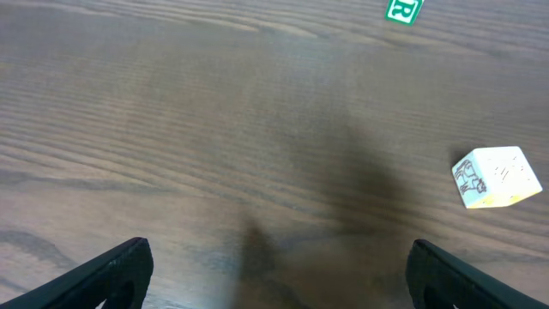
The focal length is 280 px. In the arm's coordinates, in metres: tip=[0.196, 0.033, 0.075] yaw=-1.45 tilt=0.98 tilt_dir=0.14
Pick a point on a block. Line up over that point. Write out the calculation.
Block: at (494, 176)
Going straight down, the gripper lands at: (277, 281)
Offset right in the image ≈ 0.133 m
Offset up in the image ≈ 0.054 m
Image right, in the arm's axes = (cos(yaw), sin(yaw)) = (cos(-1.45), sin(-1.45)) = (0.121, -0.993)
Image up, in the arm's axes = (-sin(yaw), cos(yaw)) = (0.993, 0.121)
Move = offset right × image right + offset up × image up = 0.133 × (0.121, -0.993) + 0.054 × (0.993, 0.121) = (0.070, -0.126) m
New position = tip + move = (0.196, 0.033) + (0.070, -0.126) = (0.266, -0.093) m
Length of the move = √(0.070² + (-0.126)²) = 0.144 m
Lined up before the move (within 0.02 m)? 0.144 ≥ 0.02, so no
